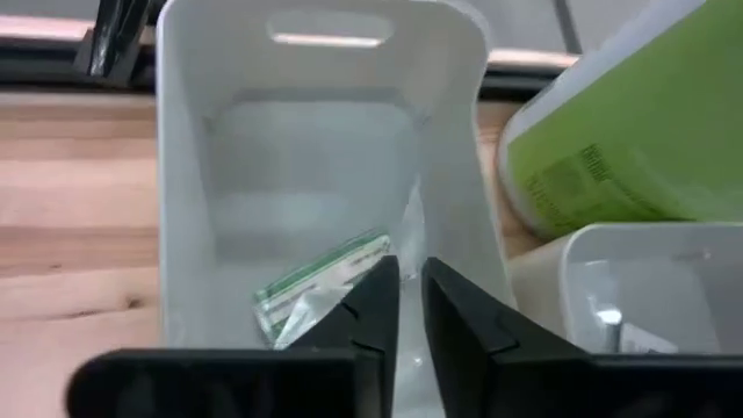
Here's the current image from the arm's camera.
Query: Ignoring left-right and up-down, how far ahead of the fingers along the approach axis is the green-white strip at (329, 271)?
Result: 8.2 centimetres
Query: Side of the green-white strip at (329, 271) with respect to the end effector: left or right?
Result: Left
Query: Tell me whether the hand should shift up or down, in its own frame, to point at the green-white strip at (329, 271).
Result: Down
